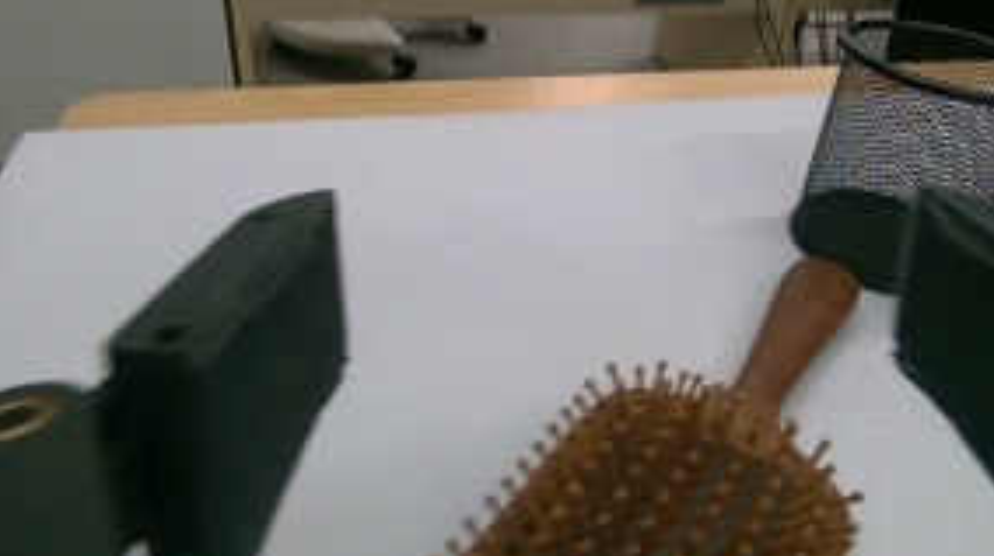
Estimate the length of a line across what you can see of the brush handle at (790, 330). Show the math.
Physical size ≈ 2.2 cm
Opposite edges: (767, 316), (821, 348)
Size in the image = √((821 - 767)² + (348 - 316)²) = 63 px
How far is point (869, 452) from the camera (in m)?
0.253
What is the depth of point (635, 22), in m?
2.357
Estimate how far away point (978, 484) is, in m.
0.246
